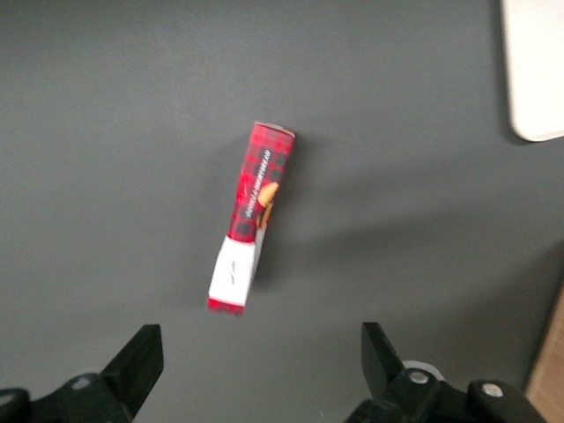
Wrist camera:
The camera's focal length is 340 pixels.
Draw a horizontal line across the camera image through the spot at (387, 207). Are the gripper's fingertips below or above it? In the camera image, the gripper's fingertips are below the spot at (387, 207).
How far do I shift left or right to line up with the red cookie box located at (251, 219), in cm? Probably 2.0 cm to the left.
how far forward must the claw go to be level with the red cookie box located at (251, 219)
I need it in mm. Roughly 186 mm ahead of the tips.
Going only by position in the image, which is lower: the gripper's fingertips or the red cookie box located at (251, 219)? The gripper's fingertips are lower in the image.
